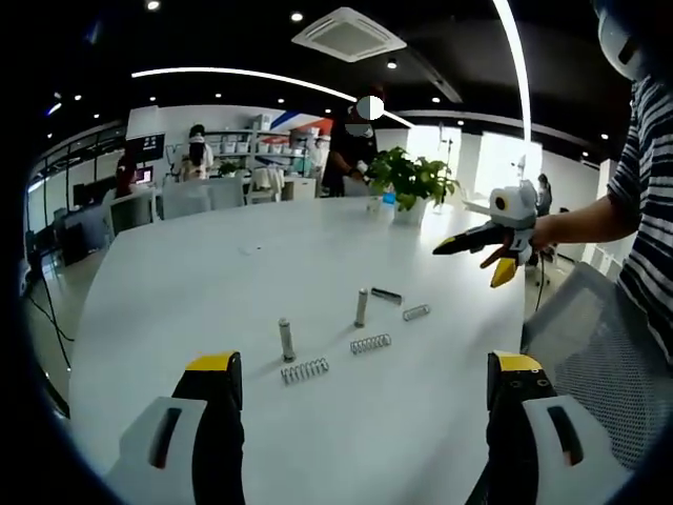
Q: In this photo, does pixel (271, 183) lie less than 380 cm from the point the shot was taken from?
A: Yep.
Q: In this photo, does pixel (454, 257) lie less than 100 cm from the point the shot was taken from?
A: Yep.
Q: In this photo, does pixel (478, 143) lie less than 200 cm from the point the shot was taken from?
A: Nope.
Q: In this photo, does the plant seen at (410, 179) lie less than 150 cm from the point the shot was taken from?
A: Yep.
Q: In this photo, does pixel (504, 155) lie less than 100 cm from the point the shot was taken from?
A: Nope.
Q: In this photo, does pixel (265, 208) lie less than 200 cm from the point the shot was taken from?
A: Yep.
